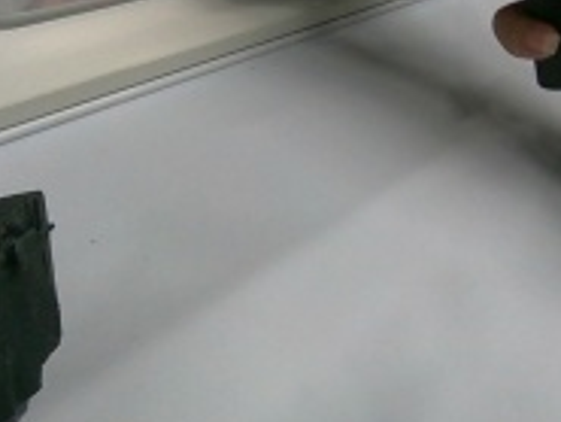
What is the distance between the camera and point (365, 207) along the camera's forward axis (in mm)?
236

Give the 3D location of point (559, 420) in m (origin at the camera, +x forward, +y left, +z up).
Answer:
(0.195, -0.085, -0.063)

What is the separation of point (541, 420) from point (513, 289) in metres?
0.049

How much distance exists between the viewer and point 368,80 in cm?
29.0

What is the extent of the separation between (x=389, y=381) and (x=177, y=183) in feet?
0.305

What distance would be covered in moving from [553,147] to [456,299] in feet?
0.385

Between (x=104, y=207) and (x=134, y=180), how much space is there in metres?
0.015

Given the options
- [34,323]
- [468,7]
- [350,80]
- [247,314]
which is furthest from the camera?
[468,7]

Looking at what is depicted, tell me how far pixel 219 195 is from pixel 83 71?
0.062m

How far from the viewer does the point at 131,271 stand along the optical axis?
0.193 meters

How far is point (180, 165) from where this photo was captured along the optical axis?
22.6cm

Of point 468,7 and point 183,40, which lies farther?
point 468,7

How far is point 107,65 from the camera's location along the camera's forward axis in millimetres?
230

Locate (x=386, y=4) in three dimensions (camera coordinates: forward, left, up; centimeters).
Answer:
(33.7, -5.5, 10.7)

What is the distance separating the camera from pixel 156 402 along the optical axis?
169 millimetres

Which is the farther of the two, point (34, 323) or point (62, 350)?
point (62, 350)

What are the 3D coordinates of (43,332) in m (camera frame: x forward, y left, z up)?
(0.086, 0.030, -0.015)

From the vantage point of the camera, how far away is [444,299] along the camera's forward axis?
8.52 inches

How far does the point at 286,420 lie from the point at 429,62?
203mm

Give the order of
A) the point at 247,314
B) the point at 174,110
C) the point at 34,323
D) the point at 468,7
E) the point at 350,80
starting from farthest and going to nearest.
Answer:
the point at 468,7
the point at 350,80
the point at 174,110
the point at 247,314
the point at 34,323

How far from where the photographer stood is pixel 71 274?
0.187 meters

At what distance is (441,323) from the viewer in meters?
0.209
